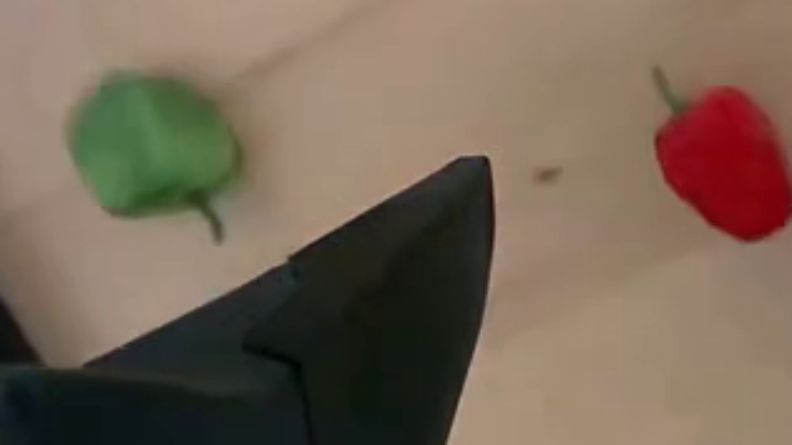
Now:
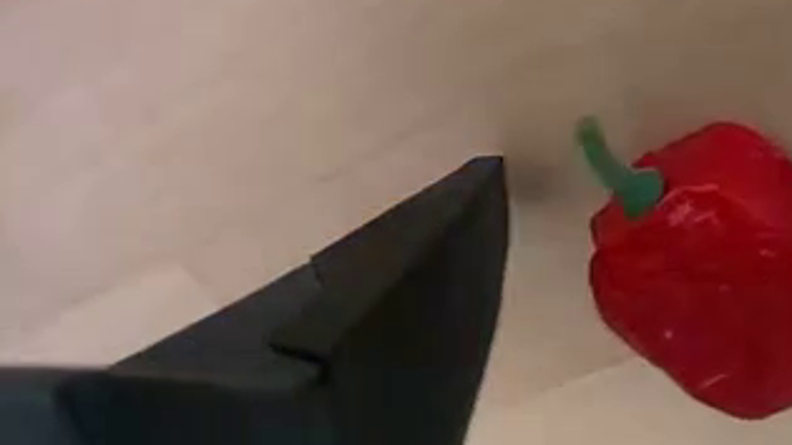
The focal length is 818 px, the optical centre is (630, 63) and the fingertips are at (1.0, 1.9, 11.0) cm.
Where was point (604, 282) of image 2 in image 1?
[663, 149]
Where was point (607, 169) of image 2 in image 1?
[669, 99]
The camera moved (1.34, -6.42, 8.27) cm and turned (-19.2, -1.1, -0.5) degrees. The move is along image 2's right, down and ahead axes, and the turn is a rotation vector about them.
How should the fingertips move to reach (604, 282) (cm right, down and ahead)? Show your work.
Match in image 1: (663, 149)
Lens distortion: small
Without the rotation = (663, 149) rotated by (19.2, 1.1, 0.5) degrees = (680, -129)
Parallax in y = -129 - 282 = -411 px
Pixels from centre = -129 - 63 = -192 px
Depth = (focal length * move down - pixels from centre * move ahead) / parallax = (818 * (-6.42) - (-192) * 8.27) / (-411) = (-5251.56 - (-1587.84)) / (-411) = -3663.72 / (-411) = 8.9 cm
Right of the camera = (x - centre x) * depth / focal length = (604 - 630) * 8.9 / 818 = -0.3 cm
Down from the camera = (y - centre y) * depth / focal length = (282 - 63) * 8.9 / 818 = 2.4 cm
Offset = (right, down, depth) - fingertips = (-0.3, 2.4, 8.9) - (1.0, 1.9, 11.0) = (-1.3, 0.5, -2.1) cm
Would closing now pinch that exact spot? yes
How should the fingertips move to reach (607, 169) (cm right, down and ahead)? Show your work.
Match in image 1: (669, 99)
Lens distortion: small
Without the rotation = (669, 99) rotated by (19.2, 1.1, 0.5) degrees = (688, -182)
Parallax in y = -182 - 169 = -351 px
Pixels from centre = -182 - 63 = -245 px
Depth = (focal length * move down - pixels from centre * move ahead) / parallax = (818 * (-6.42) - (-245) * 8.27) / (-351) = (-5251.56 - (-2026.15)) / (-351) = -3225.41 / (-351) = 9.2 cm
Right of the camera = (x - centre x) * depth / focal length = (607 - 630) * 9.2 / 818 = -0.3 cm
Down from the camera = (y - centre y) * depth / focal length = (169 - 63) * 9.2 / 818 = 1.2 cm
Offset = (right, down, depth) - fingertips = (-0.3, 1.2, 9.2) - (1.0, 1.9, 11.0) = (-1.3, -0.7, -1.8) cm
Would closing now pinch that exact spot? maybe
